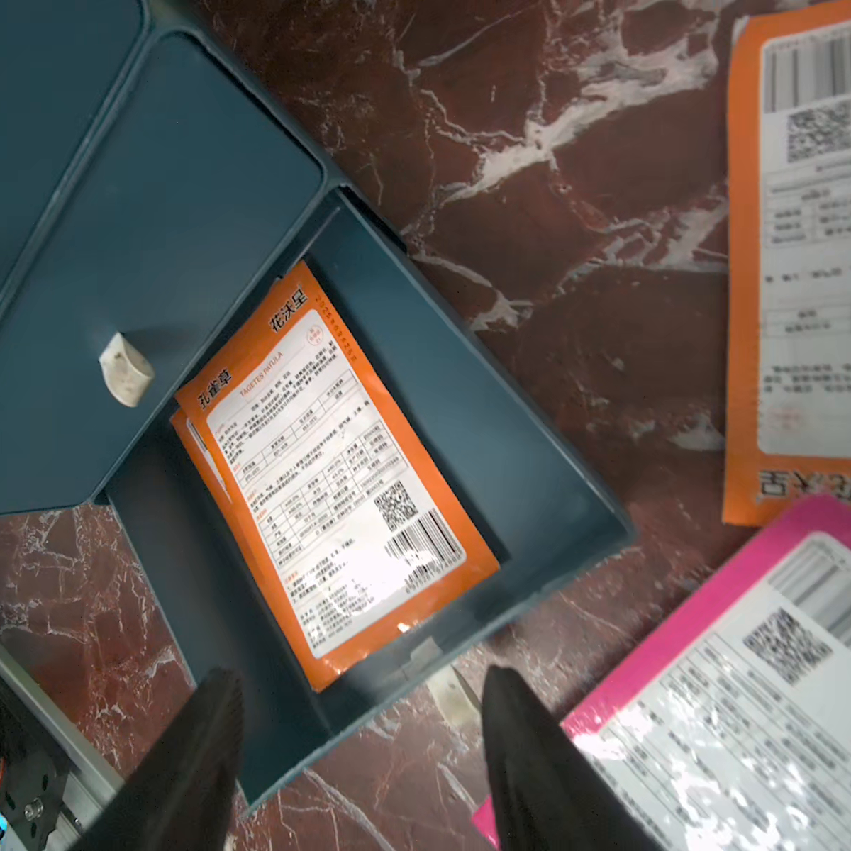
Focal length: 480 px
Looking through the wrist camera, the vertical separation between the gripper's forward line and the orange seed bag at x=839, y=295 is 5.1cm up.
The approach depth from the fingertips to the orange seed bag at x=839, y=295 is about 9.8cm.
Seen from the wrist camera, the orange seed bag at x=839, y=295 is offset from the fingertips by 15.9cm to the right.
